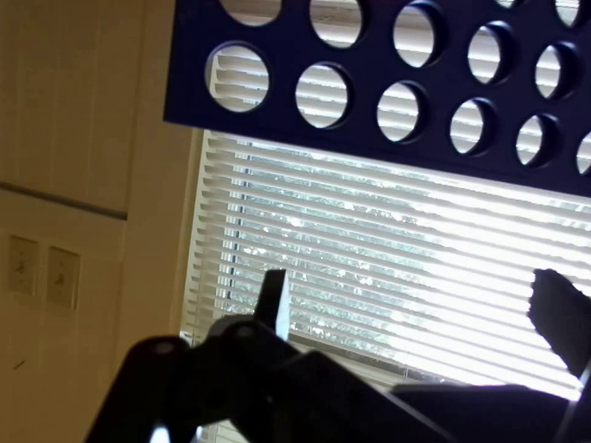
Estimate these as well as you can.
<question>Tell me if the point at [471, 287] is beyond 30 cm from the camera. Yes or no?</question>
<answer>yes</answer>
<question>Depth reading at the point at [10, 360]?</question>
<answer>94.5 cm</answer>
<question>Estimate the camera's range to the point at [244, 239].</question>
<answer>73.9 cm</answer>
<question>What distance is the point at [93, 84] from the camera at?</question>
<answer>77.6 cm</answer>
